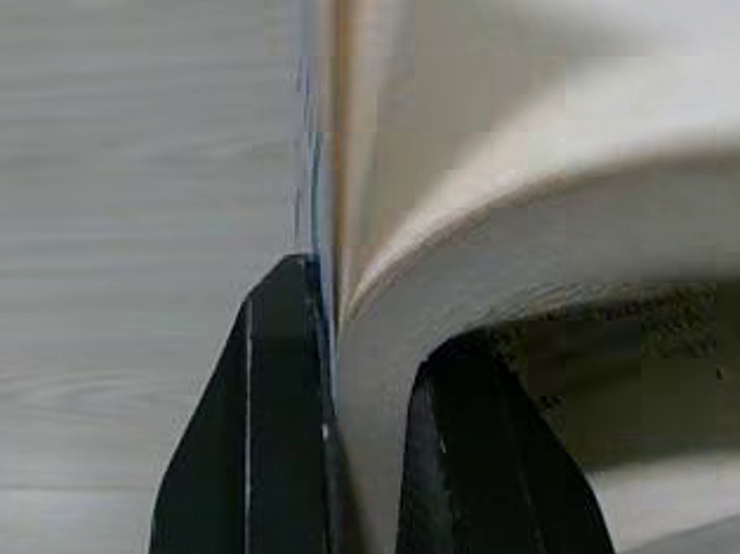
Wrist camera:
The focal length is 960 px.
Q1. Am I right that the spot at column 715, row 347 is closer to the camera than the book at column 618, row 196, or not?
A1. No.

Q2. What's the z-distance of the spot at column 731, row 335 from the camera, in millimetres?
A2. Around 121 millimetres.

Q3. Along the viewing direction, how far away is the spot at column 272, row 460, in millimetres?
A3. Around 73 millimetres.

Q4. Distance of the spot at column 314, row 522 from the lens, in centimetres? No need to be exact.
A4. Around 7 centimetres.

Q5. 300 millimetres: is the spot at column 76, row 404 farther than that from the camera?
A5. Yes.

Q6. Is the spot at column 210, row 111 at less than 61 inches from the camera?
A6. Yes.

